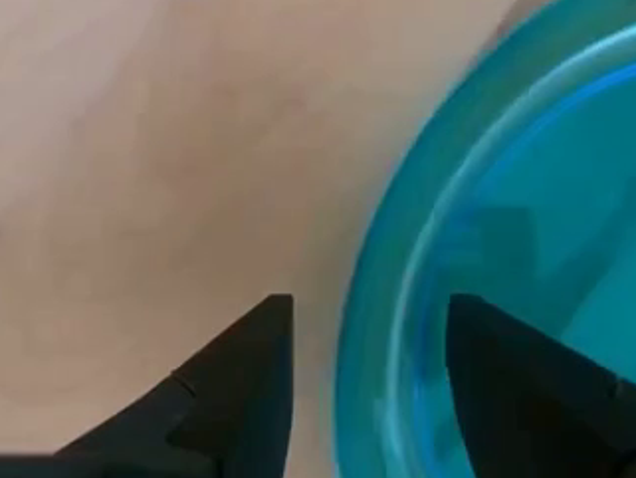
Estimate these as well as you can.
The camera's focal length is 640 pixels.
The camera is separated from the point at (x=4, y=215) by 10 centimeters.
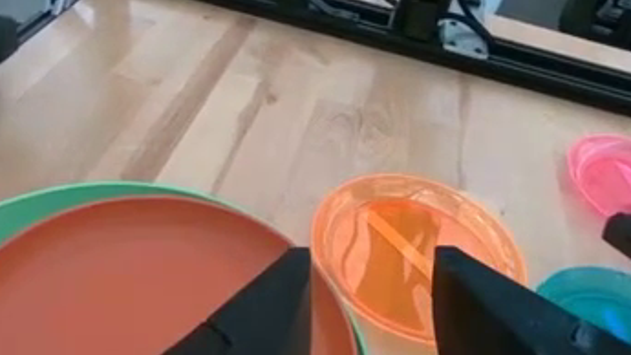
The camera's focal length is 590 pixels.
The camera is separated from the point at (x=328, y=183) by 48 centimeters.
